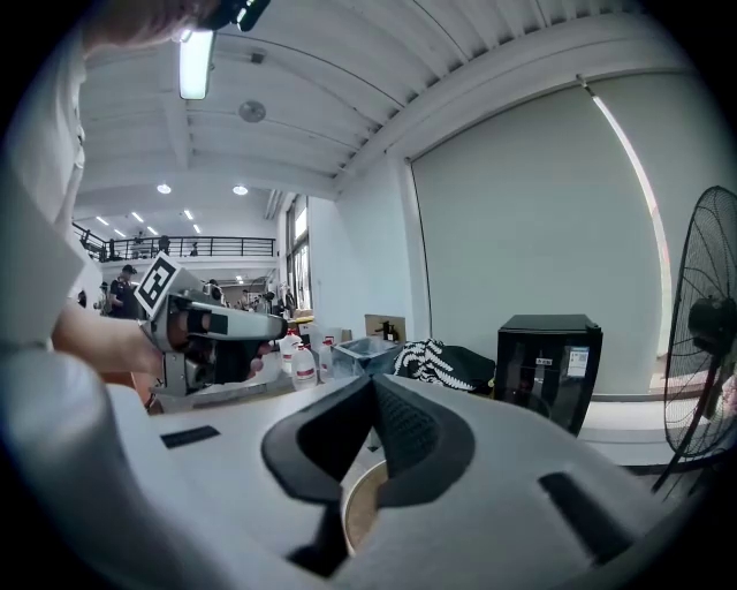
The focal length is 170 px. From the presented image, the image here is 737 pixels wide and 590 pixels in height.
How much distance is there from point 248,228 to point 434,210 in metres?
7.468

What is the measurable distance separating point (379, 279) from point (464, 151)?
141.7cm

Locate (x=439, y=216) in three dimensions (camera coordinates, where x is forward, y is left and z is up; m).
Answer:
(1.421, -0.603, 0.669)

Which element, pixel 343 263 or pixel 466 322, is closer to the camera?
pixel 466 322

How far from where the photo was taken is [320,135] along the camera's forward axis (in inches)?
56.63

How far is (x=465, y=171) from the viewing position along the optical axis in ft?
3.789

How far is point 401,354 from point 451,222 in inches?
43.93

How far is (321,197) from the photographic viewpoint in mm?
2345

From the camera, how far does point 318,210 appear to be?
304.8cm

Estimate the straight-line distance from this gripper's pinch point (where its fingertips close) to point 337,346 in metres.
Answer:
1.463

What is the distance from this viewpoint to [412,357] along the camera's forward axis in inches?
40.63

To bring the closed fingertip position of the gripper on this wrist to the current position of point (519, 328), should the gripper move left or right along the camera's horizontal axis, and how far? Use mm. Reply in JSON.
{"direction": "right", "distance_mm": 577}

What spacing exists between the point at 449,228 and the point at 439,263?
1.014 ft

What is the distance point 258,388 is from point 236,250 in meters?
6.504

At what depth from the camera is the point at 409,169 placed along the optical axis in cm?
159.5

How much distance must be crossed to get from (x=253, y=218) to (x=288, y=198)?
195.3cm

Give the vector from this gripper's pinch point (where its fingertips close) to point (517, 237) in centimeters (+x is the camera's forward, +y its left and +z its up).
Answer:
(82.7, -97.9, 40.9)

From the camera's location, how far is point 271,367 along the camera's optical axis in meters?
2.316

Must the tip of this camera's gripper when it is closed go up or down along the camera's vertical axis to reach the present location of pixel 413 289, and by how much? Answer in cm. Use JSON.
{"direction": "up", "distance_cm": 6.9}

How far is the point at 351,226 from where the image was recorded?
7.095 feet

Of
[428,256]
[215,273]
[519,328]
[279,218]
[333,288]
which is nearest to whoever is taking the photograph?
[519,328]

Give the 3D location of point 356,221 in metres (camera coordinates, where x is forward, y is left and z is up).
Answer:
(2.066, 0.182, 0.861)

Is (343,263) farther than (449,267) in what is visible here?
Yes

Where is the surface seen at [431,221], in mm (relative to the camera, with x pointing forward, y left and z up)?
(1495, -551, 640)

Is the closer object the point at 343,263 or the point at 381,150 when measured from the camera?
the point at 381,150

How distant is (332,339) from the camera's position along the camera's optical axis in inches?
84.16

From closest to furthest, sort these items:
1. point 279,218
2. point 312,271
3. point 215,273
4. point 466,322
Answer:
point 466,322, point 312,271, point 215,273, point 279,218
